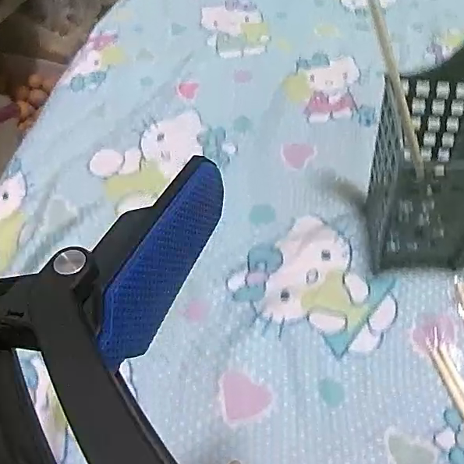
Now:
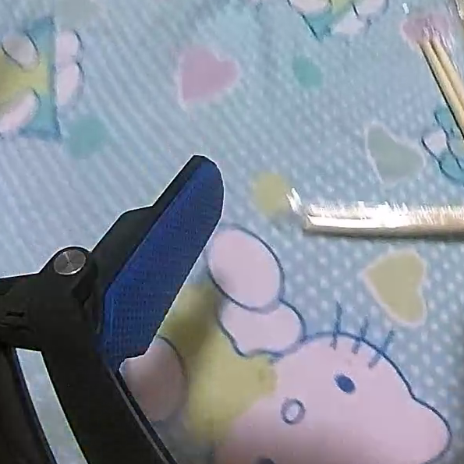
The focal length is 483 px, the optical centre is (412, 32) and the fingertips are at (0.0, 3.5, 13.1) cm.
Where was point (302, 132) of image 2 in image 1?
[333, 443]
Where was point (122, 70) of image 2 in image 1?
[170, 392]
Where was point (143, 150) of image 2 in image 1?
[201, 460]
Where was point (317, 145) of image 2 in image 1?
[346, 453]
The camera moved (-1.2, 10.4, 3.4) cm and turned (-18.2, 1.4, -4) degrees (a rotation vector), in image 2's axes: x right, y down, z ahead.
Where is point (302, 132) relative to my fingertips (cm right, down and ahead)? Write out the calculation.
In image 1: (333, 443)
Lens distortion: too large to triangulate
Estimated depth ≈ 20.9 cm
Right of the camera ≈ -4.9 cm
Down from the camera ≈ 4.5 cm
Offset = (right, down, depth) − fingertips = (-4.9, 4.5, 20.9) − (0.0, 3.5, 13.1) = (-4.9, 1.0, 7.8) cm
Between the fingers? no
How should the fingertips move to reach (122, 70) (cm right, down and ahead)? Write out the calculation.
In image 1: (170, 392)
Lens distortion: too large to triangulate
Estimated depth ≈ 19.8 cm
Right of the camera ≈ -13.8 cm
Down from the camera ≈ 1.8 cm
Offset = (right, down, depth) − fingertips = (-13.8, 1.8, 19.8) − (0.0, 3.5, 13.1) = (-13.8, -1.7, 6.7) cm
Between the fingers? no
